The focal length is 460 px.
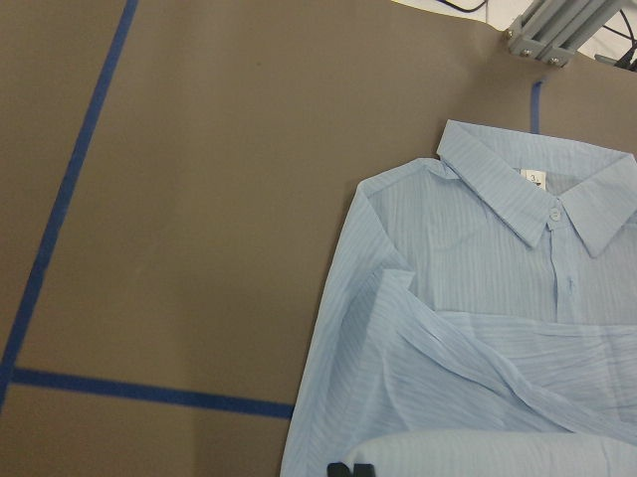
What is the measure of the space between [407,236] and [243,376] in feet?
0.572

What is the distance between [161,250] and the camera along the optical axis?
347mm

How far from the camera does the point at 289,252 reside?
1.202 ft

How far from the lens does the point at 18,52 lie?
1.228 feet

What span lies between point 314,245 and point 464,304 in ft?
0.435

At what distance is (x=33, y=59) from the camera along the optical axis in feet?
1.230

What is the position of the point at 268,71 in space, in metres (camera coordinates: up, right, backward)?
(0.154, -0.046, -0.418)

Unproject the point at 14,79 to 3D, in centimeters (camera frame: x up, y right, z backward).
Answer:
(12.9, -24.2, -36.6)

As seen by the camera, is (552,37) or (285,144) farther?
(552,37)

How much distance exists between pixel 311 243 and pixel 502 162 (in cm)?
20.5

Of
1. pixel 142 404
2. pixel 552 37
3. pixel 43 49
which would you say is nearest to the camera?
pixel 142 404

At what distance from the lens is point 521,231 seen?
417mm

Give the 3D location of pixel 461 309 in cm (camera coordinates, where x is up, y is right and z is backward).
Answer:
(-5.6, 11.6, -37.8)

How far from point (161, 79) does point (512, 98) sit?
13.22 inches

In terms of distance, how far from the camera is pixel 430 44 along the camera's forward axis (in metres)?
0.467

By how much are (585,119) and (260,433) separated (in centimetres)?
43.7

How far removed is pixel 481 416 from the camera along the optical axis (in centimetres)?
35.2

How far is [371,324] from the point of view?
0.357m

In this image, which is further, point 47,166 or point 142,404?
point 47,166

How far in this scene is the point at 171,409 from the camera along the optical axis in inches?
12.35

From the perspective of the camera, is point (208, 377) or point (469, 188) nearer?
point (208, 377)

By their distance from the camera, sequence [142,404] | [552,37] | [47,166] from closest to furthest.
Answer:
1. [142,404]
2. [47,166]
3. [552,37]

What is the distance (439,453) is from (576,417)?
0.212 meters
